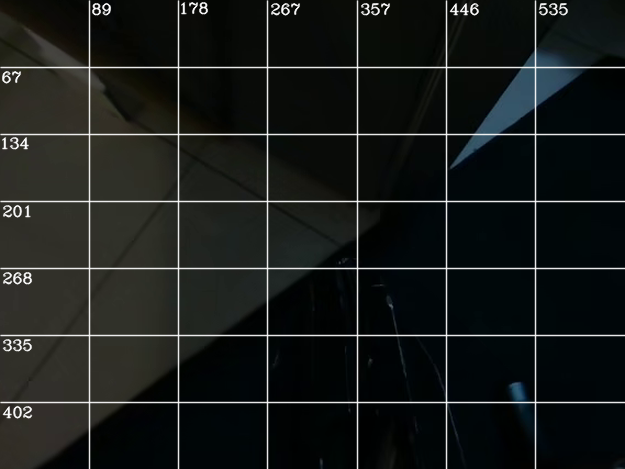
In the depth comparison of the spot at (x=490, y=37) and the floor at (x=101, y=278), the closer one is the spot at (x=490, y=37).
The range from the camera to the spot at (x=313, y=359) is seven centimetres.
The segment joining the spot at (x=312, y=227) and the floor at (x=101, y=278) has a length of thirty-nine centimetres.
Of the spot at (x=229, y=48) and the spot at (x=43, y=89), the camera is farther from the spot at (x=43, y=89).
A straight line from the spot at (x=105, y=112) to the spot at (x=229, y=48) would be forty-six centimetres long.
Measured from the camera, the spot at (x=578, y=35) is eighty-three centimetres away.
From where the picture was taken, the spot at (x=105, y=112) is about eighty-four centimetres away.
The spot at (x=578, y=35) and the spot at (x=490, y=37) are seventy-two centimetres apart.
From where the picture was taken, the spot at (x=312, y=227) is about seventy-seven centimetres away.
